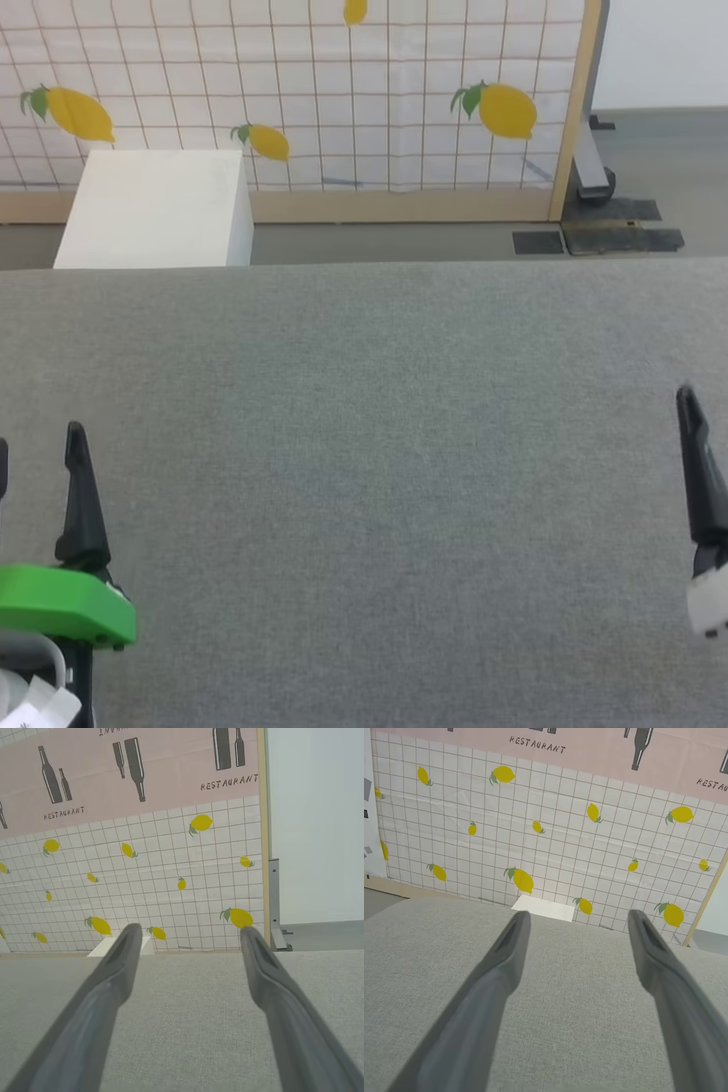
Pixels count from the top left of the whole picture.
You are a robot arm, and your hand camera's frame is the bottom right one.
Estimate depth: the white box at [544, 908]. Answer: 90.8 cm.
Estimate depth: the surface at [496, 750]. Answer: 75.2 cm.
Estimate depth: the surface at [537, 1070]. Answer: 21.0 cm.
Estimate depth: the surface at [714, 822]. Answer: 71.7 cm.
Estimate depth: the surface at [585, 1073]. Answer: 21.0 cm.
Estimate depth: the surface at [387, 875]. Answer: 105.9 cm.
